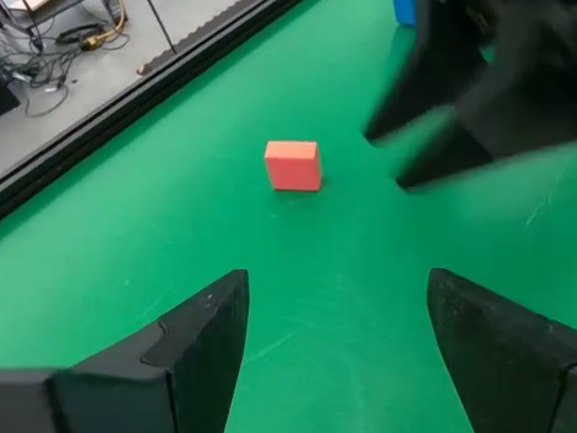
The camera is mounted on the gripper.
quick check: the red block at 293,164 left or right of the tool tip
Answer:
left
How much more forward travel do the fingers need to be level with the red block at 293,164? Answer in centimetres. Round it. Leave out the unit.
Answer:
15
